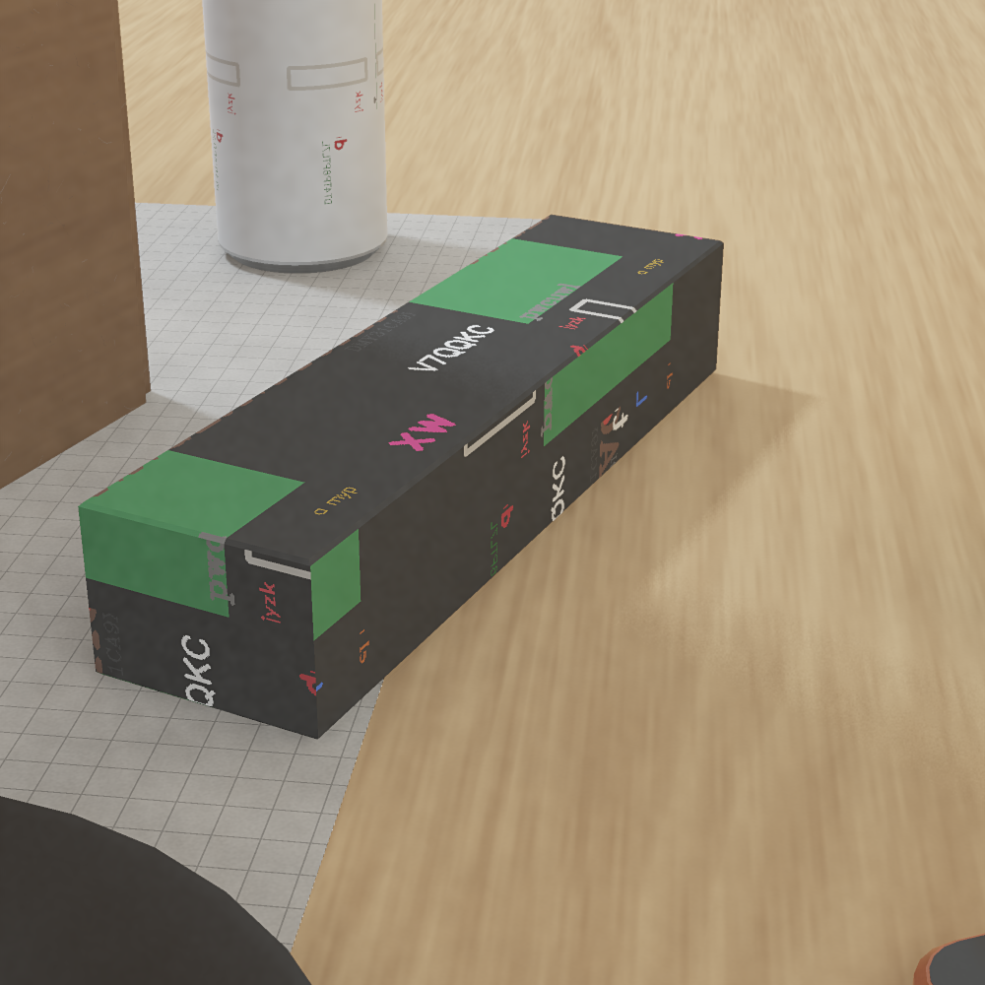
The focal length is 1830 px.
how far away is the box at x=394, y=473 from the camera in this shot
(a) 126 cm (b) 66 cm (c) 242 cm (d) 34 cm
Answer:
d
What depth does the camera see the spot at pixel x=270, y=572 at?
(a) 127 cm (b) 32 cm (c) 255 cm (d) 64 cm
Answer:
b
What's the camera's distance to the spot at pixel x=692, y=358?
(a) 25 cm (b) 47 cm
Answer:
b
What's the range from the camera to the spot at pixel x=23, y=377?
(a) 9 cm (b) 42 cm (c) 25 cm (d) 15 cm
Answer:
b
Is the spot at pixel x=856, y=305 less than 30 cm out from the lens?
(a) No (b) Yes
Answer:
a
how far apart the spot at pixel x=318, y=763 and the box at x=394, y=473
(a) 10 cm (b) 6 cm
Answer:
b
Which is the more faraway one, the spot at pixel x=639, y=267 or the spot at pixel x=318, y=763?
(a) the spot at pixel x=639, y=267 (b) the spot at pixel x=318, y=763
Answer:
a
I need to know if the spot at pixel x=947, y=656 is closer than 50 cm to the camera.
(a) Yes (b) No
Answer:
a
